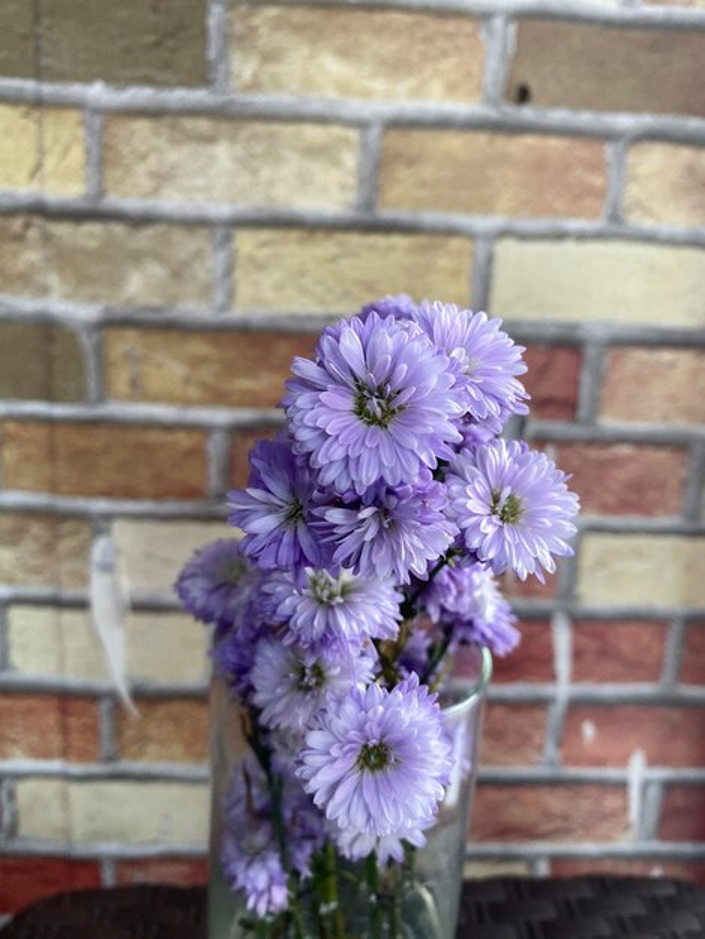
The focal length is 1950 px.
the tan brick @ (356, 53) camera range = 1.605 metres
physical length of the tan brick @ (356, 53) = 0.205 metres
